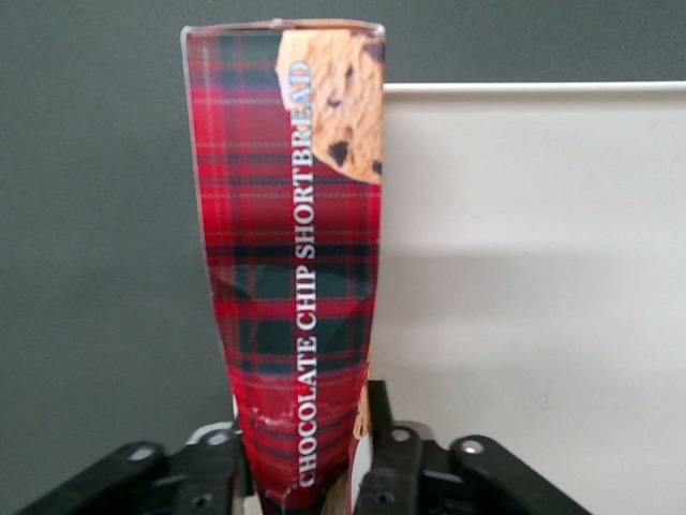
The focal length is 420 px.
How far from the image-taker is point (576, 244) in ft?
0.584

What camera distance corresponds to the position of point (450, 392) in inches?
7.49

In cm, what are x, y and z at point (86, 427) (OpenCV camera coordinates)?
(-12.5, 7.9, 19.9)

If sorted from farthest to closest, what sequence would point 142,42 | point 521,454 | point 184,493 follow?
point 521,454 → point 142,42 → point 184,493

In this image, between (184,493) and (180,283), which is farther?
(180,283)

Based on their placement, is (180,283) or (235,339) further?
(180,283)

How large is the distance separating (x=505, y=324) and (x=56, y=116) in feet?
0.690

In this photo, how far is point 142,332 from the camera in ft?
0.621

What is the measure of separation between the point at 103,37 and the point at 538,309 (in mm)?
214

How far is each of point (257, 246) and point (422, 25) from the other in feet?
0.412

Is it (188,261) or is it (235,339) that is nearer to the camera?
(235,339)

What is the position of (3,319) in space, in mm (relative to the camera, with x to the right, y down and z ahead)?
(-155, 25, 188)

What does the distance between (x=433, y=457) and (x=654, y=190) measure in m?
0.149

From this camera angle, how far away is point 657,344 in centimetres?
18.6

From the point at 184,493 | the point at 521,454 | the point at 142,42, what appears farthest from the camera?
the point at 521,454

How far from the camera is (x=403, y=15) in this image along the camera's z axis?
0.163 meters

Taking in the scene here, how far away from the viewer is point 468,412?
0.630 ft

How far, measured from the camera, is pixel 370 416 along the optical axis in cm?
13.4

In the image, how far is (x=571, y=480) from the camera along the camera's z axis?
199 millimetres

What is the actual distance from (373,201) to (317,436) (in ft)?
0.195

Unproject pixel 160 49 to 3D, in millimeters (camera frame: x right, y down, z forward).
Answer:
(-75, -86, 166)

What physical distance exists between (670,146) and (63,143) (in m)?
0.253

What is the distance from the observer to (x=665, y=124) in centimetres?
17.1
